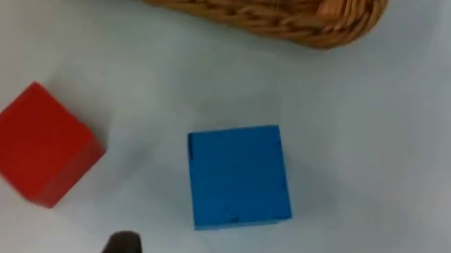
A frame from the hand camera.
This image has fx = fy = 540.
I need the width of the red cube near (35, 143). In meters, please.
It's about 0.060 m across.

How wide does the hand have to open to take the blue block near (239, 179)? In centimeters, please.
I'd say 4.8 cm.

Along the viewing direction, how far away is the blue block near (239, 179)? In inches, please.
That's 10.9 in.

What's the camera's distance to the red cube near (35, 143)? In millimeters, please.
Looks like 285 mm.

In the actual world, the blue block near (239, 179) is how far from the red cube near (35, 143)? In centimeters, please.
Somewhere around 10.8 cm.

